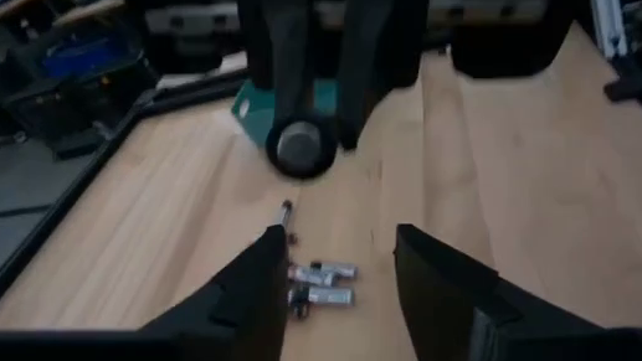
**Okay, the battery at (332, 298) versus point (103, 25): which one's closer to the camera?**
the battery at (332, 298)

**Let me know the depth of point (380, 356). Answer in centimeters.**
about 29.1cm

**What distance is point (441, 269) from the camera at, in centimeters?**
about 7.8cm

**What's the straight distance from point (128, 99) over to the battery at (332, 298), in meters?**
about 2.507m

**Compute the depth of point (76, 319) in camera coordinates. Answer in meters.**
about 0.414m

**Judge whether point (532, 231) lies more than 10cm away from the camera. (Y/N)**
Y

